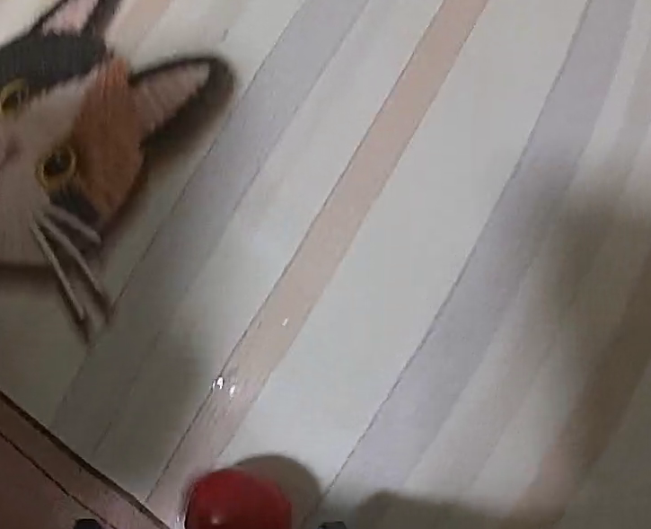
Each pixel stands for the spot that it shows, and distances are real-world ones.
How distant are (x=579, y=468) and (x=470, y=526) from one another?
0.036 m

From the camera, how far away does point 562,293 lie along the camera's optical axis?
0.149 m

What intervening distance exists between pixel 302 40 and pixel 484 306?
0.331 feet

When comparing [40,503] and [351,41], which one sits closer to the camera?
[40,503]

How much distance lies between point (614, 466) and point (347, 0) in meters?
0.166

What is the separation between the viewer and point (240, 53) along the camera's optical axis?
0.176m

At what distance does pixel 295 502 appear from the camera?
142 millimetres

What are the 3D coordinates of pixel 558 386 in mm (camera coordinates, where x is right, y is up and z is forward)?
(66, -30, 143)

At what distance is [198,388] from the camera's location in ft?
0.499

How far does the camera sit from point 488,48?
0.168m

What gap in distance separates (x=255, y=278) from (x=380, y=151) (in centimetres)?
5.3

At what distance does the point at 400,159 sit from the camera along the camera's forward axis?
0.532ft

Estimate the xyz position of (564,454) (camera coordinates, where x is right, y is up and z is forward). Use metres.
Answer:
(0.069, -0.048, 0.139)

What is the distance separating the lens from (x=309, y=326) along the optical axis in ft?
0.503

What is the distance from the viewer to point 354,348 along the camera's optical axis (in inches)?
5.94

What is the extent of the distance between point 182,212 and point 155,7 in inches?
3.39

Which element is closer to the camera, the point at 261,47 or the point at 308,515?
the point at 308,515

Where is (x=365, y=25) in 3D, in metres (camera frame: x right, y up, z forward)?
(0.017, 0.080, 0.174)

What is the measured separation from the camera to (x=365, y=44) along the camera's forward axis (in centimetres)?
17.2

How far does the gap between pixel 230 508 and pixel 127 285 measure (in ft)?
0.247
